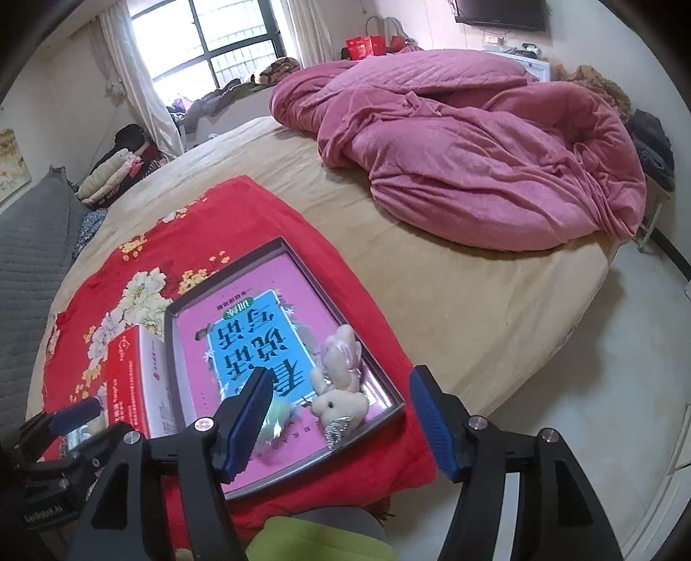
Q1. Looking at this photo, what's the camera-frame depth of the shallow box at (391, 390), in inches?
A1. Roughly 8.7 inches from the viewpoint.

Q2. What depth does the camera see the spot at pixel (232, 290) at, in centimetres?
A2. Around 37.8 centimetres.

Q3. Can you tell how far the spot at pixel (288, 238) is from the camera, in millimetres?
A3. Its depth is about 422 millimetres.

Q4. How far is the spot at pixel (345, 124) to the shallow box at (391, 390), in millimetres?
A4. Approximately 492 millimetres.

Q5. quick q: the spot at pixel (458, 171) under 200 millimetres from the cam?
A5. no

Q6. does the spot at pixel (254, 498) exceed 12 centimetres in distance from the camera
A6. yes

